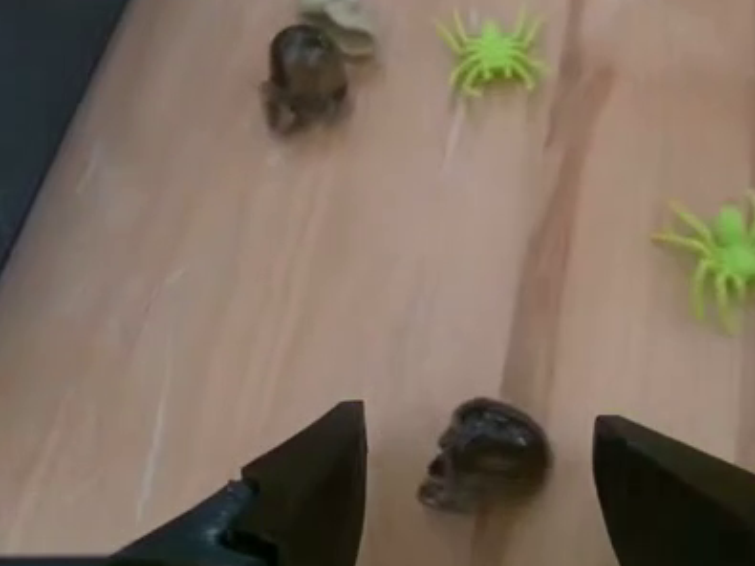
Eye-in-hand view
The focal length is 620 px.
- If a card slides sideways across the lens and the green spider @ (742, 253) is still visible after the dark brown trinket @ (492, 463) is hidden, which side did the card come from, right or left?
= left
- If I nudge the green spider @ (742, 253) away from the dark brown trinket @ (492, 463), which way does it travel in the photo, right or left?
= right
